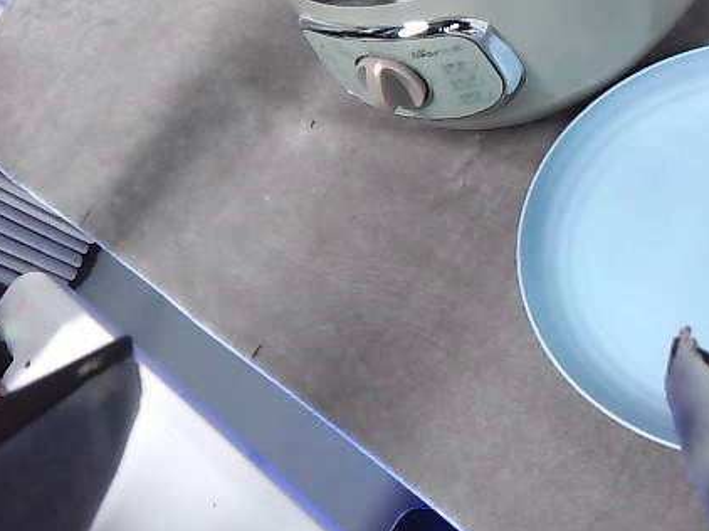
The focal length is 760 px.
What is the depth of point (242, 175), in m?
0.54
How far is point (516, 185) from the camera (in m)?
0.43
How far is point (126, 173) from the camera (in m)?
0.59
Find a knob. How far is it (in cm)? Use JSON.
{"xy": [390, 83], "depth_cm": 38.1}
